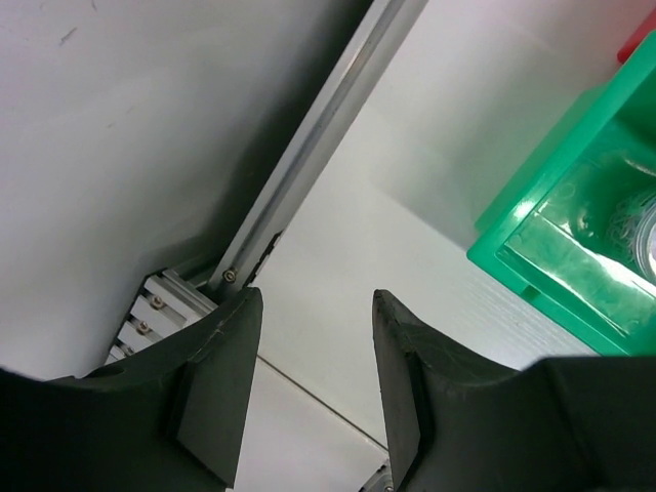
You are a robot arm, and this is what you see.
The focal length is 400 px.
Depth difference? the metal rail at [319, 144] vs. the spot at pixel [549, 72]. 77 mm
